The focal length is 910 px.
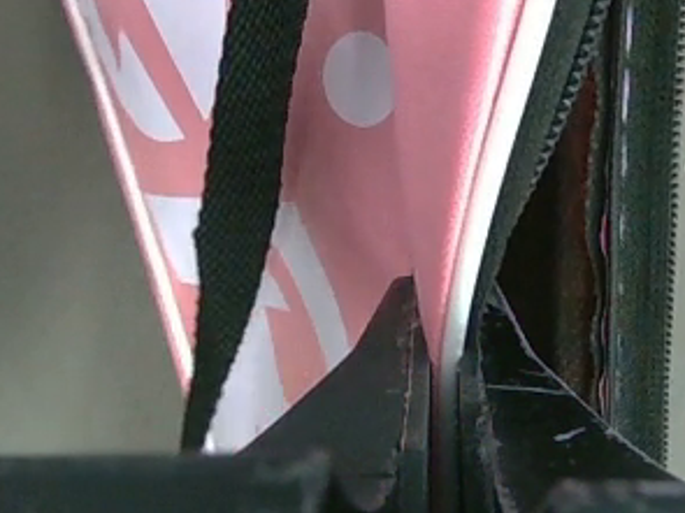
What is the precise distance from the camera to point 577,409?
3.60 inches

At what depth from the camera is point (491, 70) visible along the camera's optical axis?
10.6cm

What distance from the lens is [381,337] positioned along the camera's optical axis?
0.118 meters

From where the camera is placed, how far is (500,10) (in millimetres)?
104

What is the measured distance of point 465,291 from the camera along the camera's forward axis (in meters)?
0.109

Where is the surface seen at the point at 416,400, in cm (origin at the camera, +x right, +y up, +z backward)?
(0.8, -1.5, -9.6)

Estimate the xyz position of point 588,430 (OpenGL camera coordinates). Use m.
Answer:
(0.024, -0.017, -0.086)

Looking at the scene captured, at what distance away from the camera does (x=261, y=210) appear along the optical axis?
0.546ft

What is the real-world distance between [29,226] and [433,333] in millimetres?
192

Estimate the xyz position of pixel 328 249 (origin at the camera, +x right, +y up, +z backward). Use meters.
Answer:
(-0.002, 0.001, -0.165)

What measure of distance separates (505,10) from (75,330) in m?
0.214

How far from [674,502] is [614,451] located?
0.045 meters

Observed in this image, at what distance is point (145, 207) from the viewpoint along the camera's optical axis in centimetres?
27.8

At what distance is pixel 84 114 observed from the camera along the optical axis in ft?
0.913

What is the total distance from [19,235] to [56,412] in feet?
0.179

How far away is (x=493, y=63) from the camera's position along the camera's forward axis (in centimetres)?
10.5
